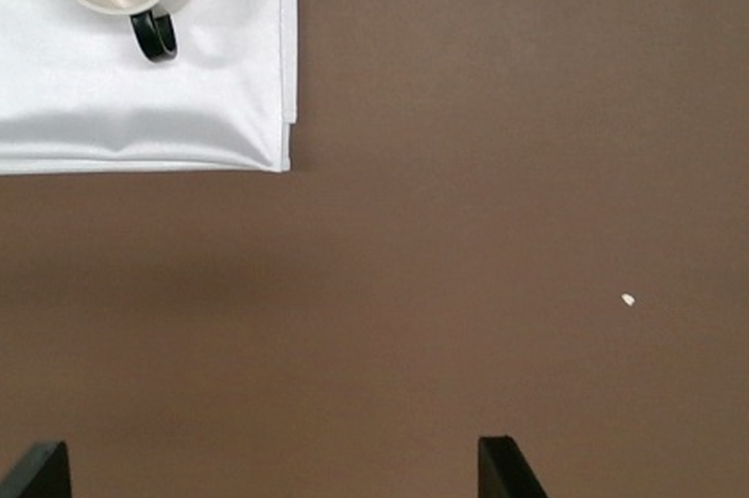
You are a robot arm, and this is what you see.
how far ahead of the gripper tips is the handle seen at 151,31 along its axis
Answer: About 0.369 m
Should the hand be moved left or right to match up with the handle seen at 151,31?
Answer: Left
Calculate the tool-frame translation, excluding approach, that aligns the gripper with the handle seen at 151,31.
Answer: Left 0.112 m and up 0.140 m
